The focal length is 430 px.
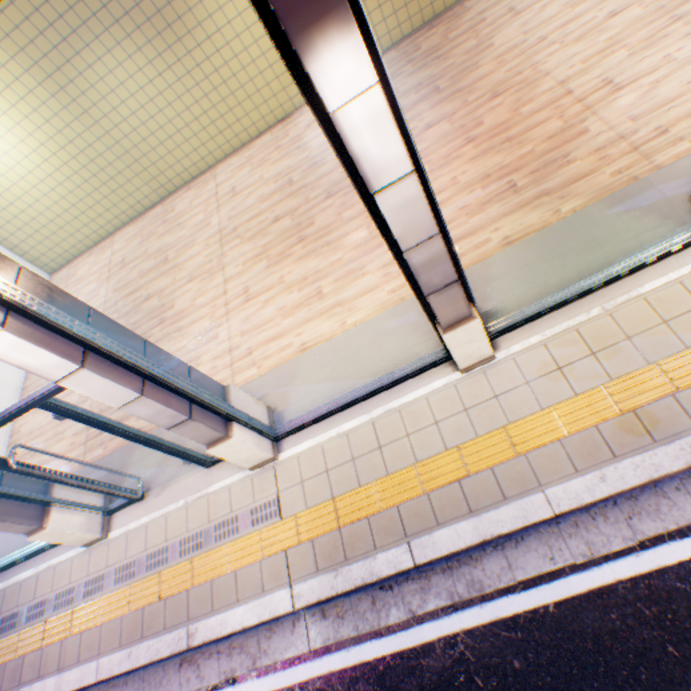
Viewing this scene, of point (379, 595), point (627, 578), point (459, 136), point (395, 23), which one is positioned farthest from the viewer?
point (395, 23)

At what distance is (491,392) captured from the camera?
14.6 ft

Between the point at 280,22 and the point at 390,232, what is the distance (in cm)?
153

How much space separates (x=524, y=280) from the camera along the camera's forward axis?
16.2 feet

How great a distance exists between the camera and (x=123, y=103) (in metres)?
8.81

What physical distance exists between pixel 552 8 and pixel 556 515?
8.05 meters

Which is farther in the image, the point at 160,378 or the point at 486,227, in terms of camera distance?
the point at 486,227

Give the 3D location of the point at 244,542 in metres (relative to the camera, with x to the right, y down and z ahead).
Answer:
(-1.17, 2.32, 4.93)

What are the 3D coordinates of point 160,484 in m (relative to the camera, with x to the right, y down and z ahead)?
(-2.58, 1.98, 6.03)

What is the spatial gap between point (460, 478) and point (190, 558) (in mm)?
3479

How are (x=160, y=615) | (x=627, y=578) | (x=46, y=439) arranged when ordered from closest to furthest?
1. (x=627, y=578)
2. (x=160, y=615)
3. (x=46, y=439)

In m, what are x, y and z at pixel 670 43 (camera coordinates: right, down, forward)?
(4.31, -3.97, 5.69)

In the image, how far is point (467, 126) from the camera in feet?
22.2

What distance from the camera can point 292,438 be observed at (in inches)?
211

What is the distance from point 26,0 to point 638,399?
1049 cm

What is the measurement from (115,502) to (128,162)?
7.12 m

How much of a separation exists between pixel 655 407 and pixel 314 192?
623 centimetres

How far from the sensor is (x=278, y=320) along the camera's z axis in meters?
6.59

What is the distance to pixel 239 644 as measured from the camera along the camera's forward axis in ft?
14.9

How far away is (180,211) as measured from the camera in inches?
388

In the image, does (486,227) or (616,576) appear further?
(486,227)

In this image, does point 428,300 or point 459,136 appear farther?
point 459,136

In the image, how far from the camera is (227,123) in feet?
31.0
